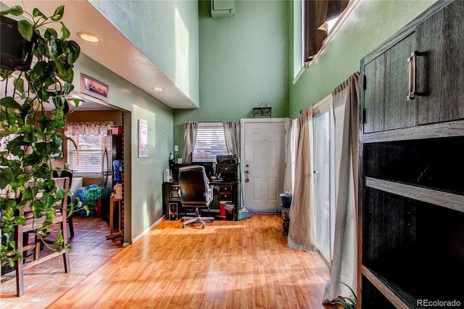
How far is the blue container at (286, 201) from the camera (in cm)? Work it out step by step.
Edges: (285, 193), (285, 208)
Physical size ≈ 26.6 cm
Size in pixels = 208 − 193 = 15 px
Focal length ≈ 230 px
Distance = focal length × physical size ÷ size in pixels = 230 × 26.6 ÷ 15 = 407.9 cm
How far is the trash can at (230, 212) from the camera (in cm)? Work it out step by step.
Edges: (229, 202), (229, 220)
Physical size ≈ 36.0 cm
Size in pixels = 220 − 202 = 18 px
Distance = focal length × physical size ÷ size in pixels = 230 × 36.0 ÷ 18 = 460.0 cm
